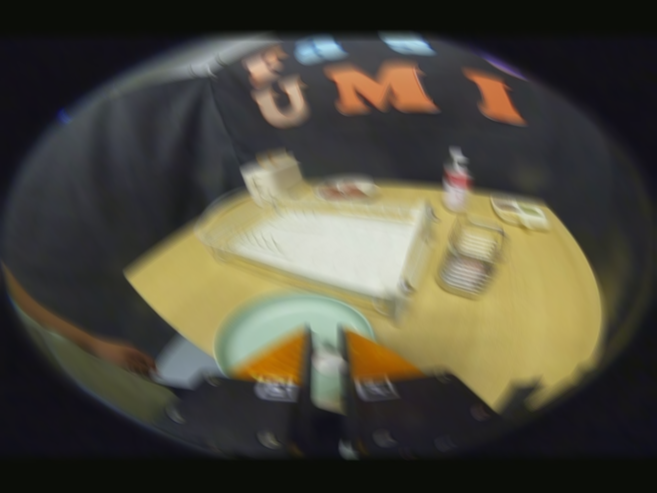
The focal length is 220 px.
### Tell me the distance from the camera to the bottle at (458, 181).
approx. 43.5 centimetres

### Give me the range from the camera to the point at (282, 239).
approx. 50.7 centimetres

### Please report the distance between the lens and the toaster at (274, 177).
approx. 67.2 centimetres

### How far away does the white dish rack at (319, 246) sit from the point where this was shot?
approx. 45.4 centimetres

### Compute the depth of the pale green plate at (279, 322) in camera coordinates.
approx. 29.1 centimetres

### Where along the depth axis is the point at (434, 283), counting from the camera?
approx. 31.8 centimetres

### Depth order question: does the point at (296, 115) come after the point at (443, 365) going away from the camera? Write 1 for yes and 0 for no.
1

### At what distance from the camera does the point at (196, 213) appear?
approx. 105.1 centimetres

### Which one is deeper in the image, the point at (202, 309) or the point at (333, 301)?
the point at (202, 309)

